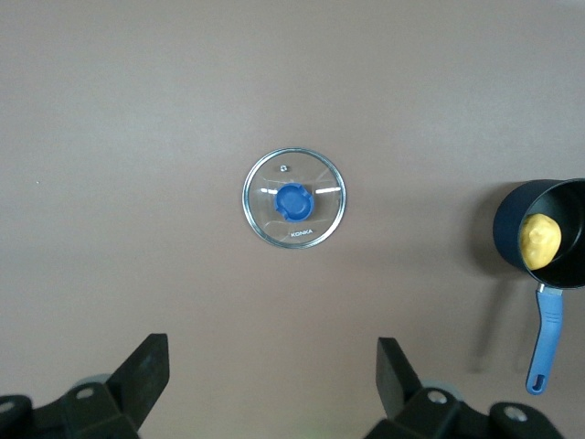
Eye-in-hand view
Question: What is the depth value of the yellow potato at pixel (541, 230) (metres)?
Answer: 0.552 metres.

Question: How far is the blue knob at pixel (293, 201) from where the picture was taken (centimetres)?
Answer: 54.3 centimetres.

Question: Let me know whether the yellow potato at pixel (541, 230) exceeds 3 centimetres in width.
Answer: Yes.

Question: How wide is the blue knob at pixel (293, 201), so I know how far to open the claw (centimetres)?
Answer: 6.2 centimetres.

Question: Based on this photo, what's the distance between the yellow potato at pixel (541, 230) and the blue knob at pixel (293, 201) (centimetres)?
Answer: 39.2 centimetres.

